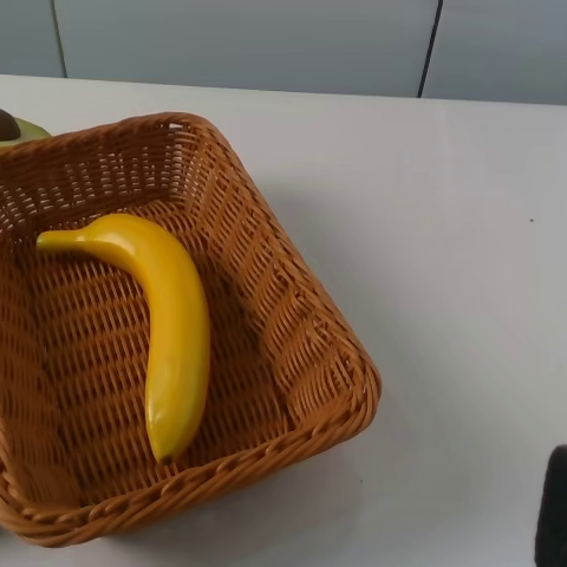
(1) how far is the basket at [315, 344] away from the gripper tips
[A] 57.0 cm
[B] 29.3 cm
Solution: [B]
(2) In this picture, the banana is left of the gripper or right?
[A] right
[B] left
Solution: [B]
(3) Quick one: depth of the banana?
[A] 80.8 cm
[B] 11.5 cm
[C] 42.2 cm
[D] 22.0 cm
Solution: [C]
